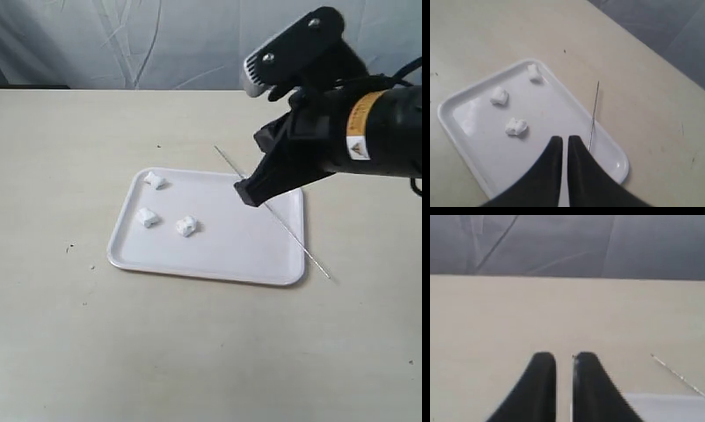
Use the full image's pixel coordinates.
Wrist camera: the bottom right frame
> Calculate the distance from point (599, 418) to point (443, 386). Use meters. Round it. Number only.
0.41
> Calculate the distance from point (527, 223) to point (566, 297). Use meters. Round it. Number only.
0.21
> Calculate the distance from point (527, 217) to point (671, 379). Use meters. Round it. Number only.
0.40
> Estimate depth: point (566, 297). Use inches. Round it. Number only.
26
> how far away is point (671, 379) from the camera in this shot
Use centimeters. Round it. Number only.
54
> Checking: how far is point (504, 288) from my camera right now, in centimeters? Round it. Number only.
64
